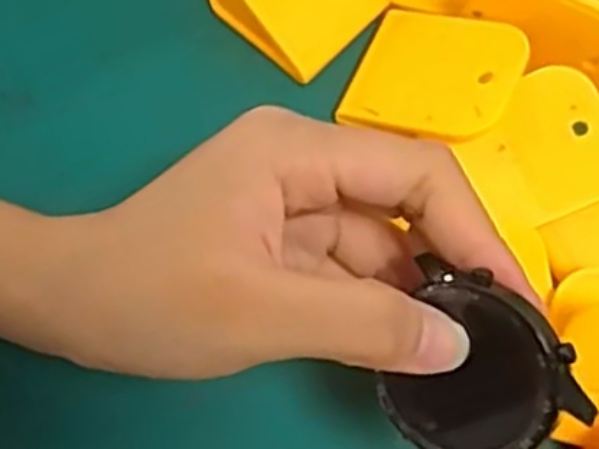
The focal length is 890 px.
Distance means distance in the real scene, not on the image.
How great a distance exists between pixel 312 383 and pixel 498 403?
89 millimetres

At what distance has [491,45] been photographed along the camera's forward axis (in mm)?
317

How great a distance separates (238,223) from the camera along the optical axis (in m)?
0.209

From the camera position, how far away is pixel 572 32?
1.023 ft

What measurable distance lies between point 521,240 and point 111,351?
0.494 feet

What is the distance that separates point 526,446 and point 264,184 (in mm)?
85

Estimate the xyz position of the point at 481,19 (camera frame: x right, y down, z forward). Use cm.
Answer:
(6.2, -7.1, 32.4)

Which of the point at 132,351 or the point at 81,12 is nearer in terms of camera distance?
the point at 132,351

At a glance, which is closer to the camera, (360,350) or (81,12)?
(360,350)

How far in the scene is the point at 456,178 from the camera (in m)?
0.221

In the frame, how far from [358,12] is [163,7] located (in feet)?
0.239

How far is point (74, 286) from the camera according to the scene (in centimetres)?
21.5

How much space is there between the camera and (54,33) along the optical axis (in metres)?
0.327

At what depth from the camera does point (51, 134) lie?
12.33 inches

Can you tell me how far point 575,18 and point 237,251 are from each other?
162mm

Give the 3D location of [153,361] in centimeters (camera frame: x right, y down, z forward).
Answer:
(-3.6, 3.3, 21.3)

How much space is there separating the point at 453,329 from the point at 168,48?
169mm

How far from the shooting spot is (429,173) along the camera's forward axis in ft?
0.716

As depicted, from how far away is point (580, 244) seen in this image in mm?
303

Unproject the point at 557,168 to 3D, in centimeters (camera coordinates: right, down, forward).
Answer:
(8.2, -1.8, 30.6)
